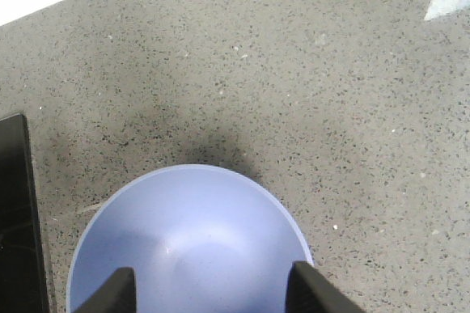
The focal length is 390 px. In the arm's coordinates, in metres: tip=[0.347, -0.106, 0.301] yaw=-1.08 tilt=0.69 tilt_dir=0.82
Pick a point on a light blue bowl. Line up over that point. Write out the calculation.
Light blue bowl: pixel (209, 244)
Going straight down, the gripper lands at: (276, 296)
Offset right in the picture ≈ -0.049 m
Offset up in the picture ≈ 0.039 m
Picture right, in the arm's axes = (cos(yaw), sin(yaw)) = (cos(-1.08), sin(-1.08)) = (0.471, -0.882)
Picture up, in the arm's axes = (-sin(yaw), cos(yaw)) = (0.882, 0.471)
Move = offset right × picture right + offset up × picture up = -0.049 × (0.471, -0.882) + 0.039 × (0.882, 0.471) = (0.011, 0.062) m
Target = tip + move = (0.347, -0.106) + (0.011, 0.062) = (0.358, -0.044) m
Distance to move = √(0.011² + 0.062²) = 0.063 m
Already lined up (within 0.02 m)? 0.063 ≥ 0.02, so no
